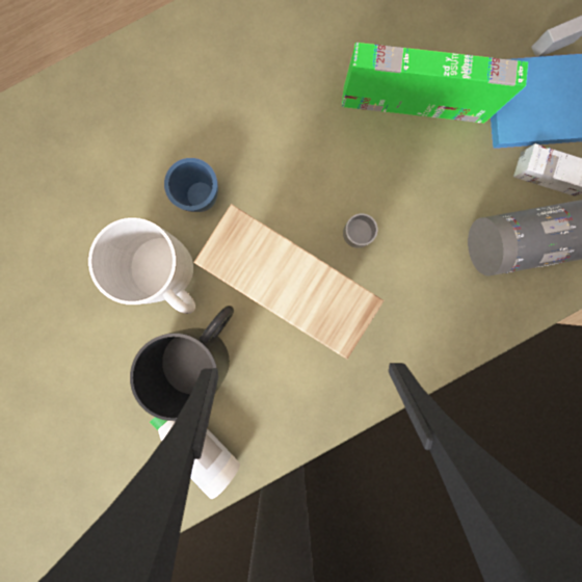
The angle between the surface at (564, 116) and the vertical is 90 deg.
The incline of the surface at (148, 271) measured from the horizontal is 0 deg.
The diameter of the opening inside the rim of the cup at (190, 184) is 4.7 cm.
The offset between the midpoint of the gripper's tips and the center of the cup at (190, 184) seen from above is 18.4 cm.
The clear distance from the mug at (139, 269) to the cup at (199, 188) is 2.9 cm.
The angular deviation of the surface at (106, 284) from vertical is 1 deg.
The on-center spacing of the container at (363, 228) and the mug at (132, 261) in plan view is 23.6 cm.
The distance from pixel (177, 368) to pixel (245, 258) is 23.0 cm.
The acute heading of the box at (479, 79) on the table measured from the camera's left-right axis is 6 deg.
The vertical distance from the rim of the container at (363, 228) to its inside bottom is 2.0 cm.
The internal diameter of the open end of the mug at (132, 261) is 7.8 cm.
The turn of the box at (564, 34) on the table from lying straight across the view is 24 deg.
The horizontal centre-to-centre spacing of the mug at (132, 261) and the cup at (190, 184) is 9.7 cm.
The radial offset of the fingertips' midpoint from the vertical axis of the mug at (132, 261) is 16.6 cm.
